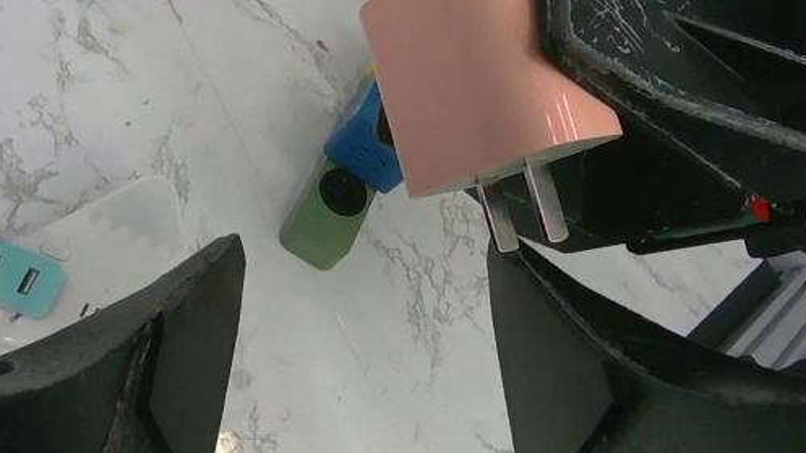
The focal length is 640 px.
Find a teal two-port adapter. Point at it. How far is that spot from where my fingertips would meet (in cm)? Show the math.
Where the fingertips would meet: at (363, 251), depth ≈ 14.9 cm
Teal two-port adapter: at (13, 278), depth ≈ 29.3 cm
Ahead = object depth - fingertip depth = 29.3 - 14.9 = 14.4 cm
Right of the fingertips ≈ -16.5 cm
Down from the fingertips ≈ 3.1 cm
Distance = √(ahead² + right² + down²) = √(14.4² + (-16.5)² + 3.1²) = 22.1 cm
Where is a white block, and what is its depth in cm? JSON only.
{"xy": [111, 236], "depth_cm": 35.7}
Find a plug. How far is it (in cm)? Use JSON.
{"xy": [484, 78], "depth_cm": 10.7}
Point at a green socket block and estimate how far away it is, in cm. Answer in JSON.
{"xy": [331, 220], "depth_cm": 44.5}
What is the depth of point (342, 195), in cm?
45.6
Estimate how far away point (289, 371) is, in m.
0.41
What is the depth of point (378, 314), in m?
0.46
